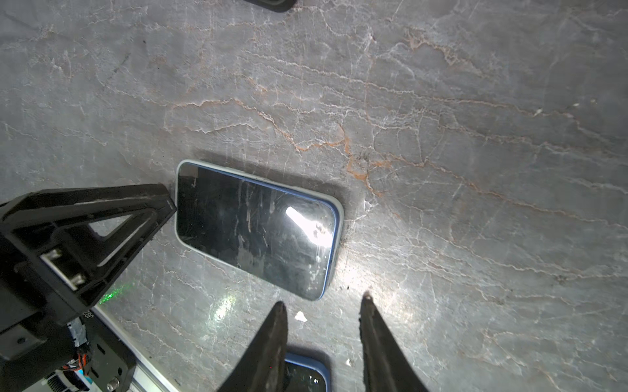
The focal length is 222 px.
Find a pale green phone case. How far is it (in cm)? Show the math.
Position in the image: (181, 231)
Opposite edges: (242, 269), (266, 179)
Span in the image = √((266 − 242)² + (269 − 179)²) = 93 px
Physical span ≈ 7.6 cm
Distance from the camera = focal length × physical span ÷ span in the image = 222 × 7.6 ÷ 93 = 18.1 cm
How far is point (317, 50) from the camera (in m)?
0.155
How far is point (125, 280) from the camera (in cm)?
25.4
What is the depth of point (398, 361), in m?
0.065
